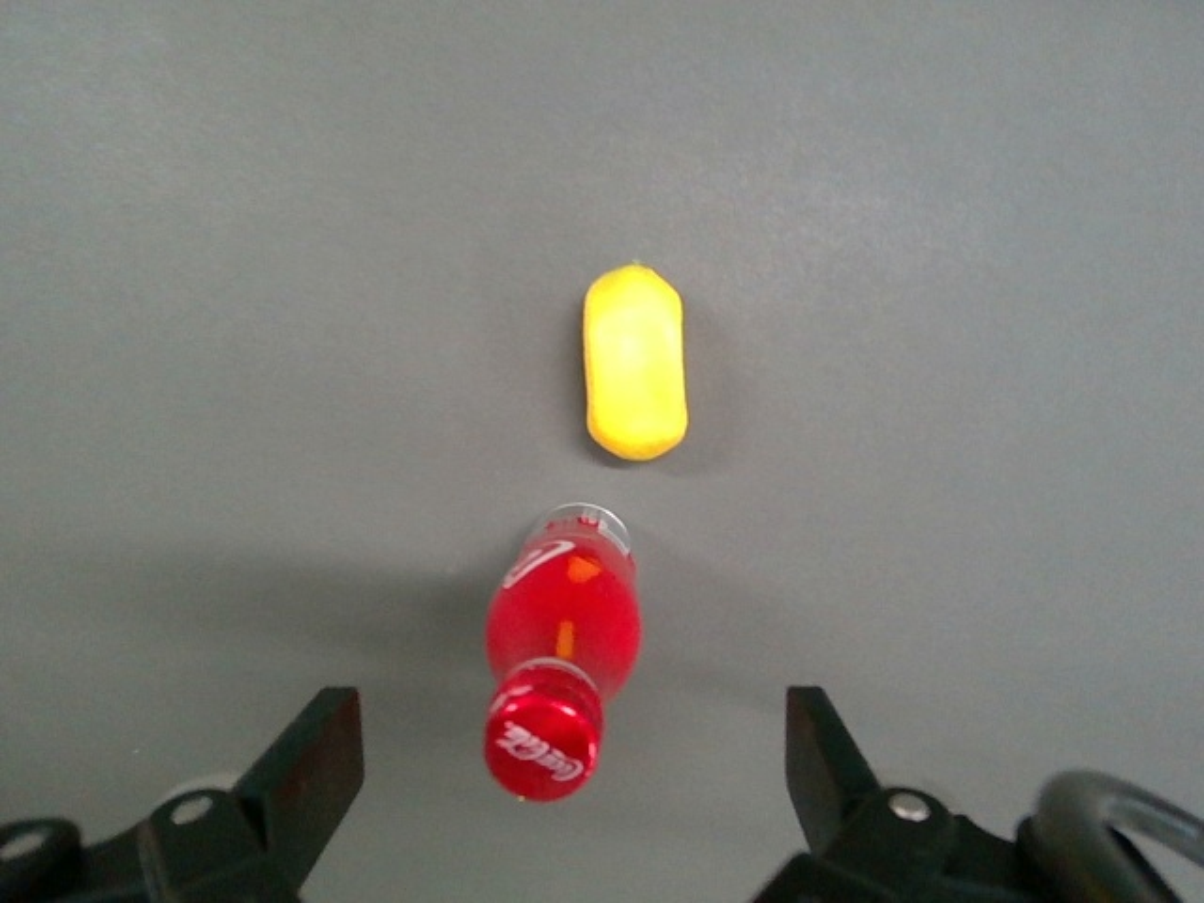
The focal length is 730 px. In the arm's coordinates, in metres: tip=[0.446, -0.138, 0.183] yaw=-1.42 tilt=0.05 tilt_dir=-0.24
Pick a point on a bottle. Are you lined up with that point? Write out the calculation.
Bottle: pixel (561, 629)
Going straight down, the gripper lands at: (570, 658)
Offset right in the image ≈ -0.004 m
Offset up in the image ≈ 0.000 m
Image right, in the arm's axes = (cos(yaw), sin(yaw)) = (cos(-1.42), sin(-1.42)) = (0.150, -0.989)
Image up, in the arm's axes = (-sin(yaw), cos(yaw)) = (0.989, 0.150)
Move = offset right · image right + offset up · image up = -0.004 · (0.150, -0.989) + 0.000 · (0.989, 0.150) = (-0.001, 0.004) m
Target = tip + move = (0.446, -0.138) + (-0.001, 0.004) = (0.445, -0.134) m
Length of the move = √((-0.001)² + 0.004²) = 0.004 m
Lined up (within 0.02 m)? 0.004 < 0.02, so yes
